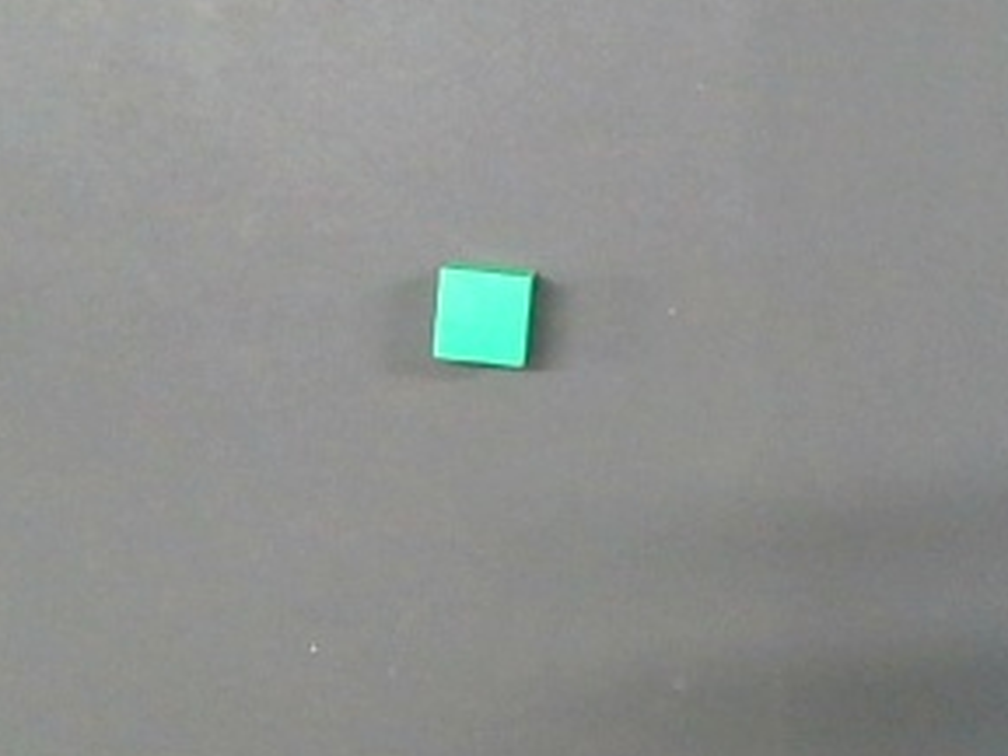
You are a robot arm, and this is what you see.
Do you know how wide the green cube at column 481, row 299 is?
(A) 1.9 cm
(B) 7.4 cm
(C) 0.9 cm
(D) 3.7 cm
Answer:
D
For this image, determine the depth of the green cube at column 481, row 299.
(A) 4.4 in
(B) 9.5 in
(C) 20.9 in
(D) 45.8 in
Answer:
C
